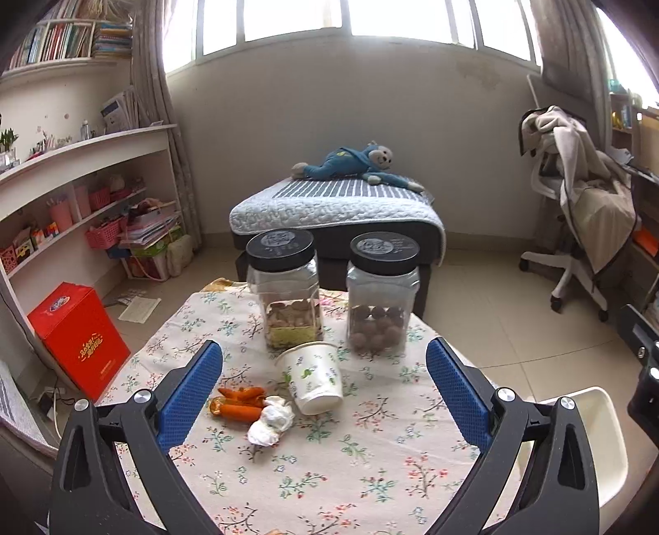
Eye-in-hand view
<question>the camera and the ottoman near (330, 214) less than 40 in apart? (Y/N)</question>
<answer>Y</answer>
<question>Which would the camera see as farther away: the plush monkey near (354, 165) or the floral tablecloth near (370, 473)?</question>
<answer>the plush monkey</answer>
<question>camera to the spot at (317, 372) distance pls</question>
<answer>around 11 in</answer>
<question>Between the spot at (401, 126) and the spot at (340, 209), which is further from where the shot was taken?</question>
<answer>the spot at (401, 126)</answer>
